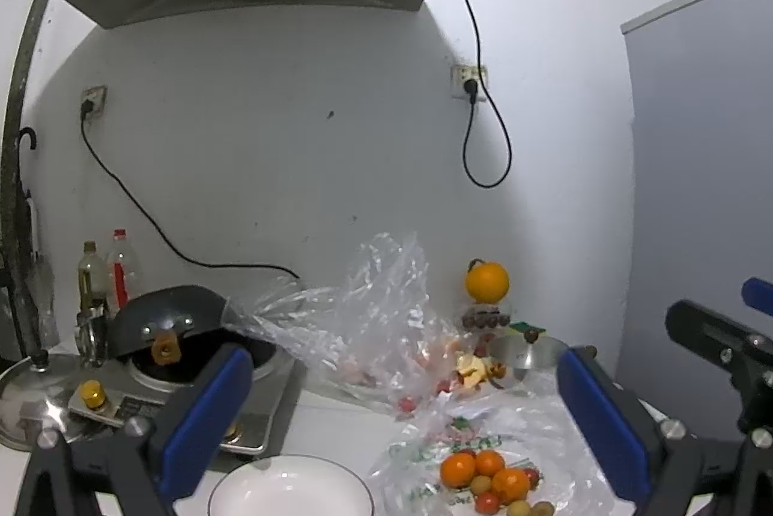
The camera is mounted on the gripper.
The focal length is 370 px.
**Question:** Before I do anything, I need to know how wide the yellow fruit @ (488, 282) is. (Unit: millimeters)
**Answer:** 98 millimeters

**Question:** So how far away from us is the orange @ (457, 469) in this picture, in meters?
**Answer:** 0.371 meters

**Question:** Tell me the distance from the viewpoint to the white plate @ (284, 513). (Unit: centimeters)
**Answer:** 31.2 centimeters

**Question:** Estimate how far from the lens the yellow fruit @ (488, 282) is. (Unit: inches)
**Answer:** 30.1 inches

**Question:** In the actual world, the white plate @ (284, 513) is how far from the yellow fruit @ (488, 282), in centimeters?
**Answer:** 59.3 centimeters

